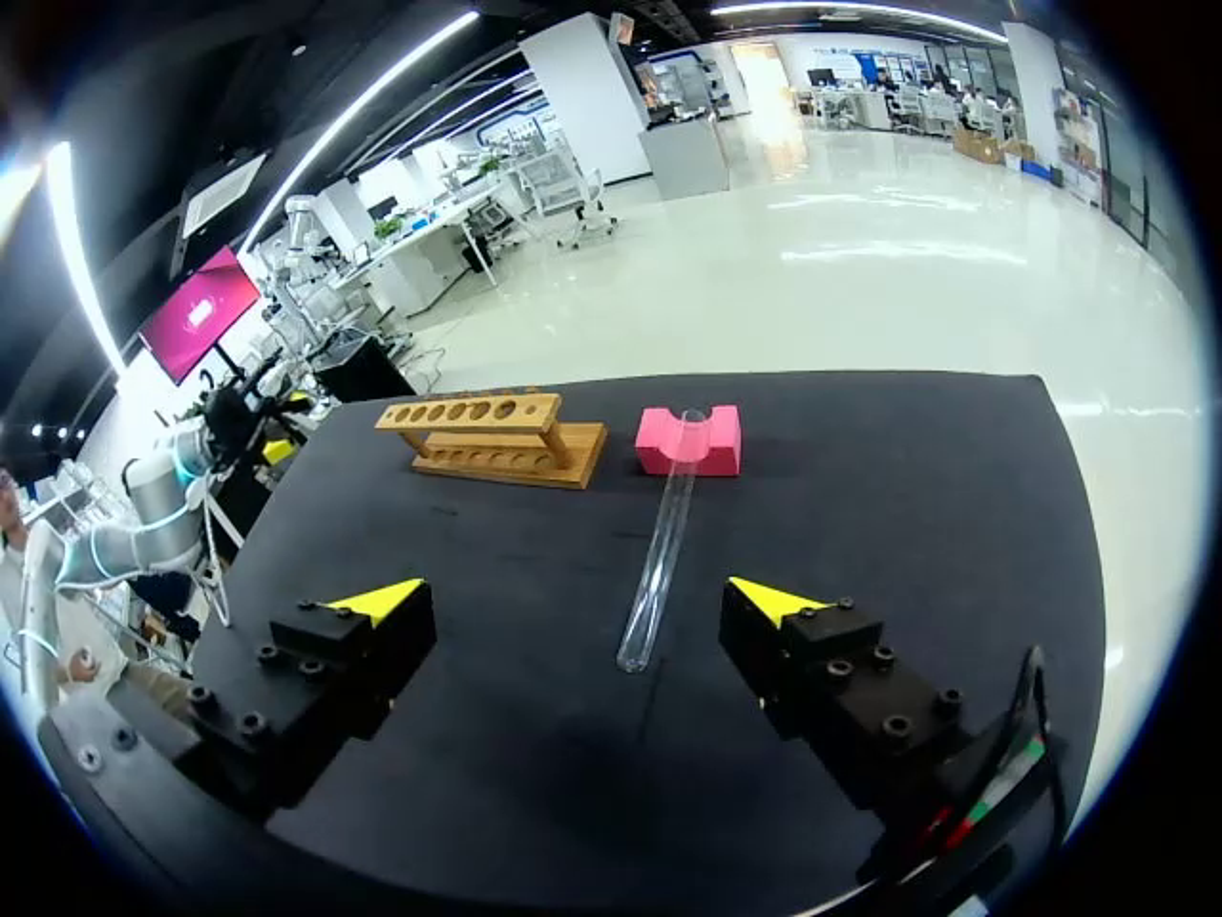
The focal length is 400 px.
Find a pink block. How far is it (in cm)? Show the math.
Position in the image: (715, 449)
Edges: (636, 440), (739, 440)
Apparent size = 739 - 636 = 103 px
Actual size ≈ 8.1 cm
Distance from the camera = focal length * actual size / apparent size = 400 * 8.1 / 103 = 31.5 cm
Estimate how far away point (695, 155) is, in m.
2.872
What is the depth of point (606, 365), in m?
1.899
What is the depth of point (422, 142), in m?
4.873
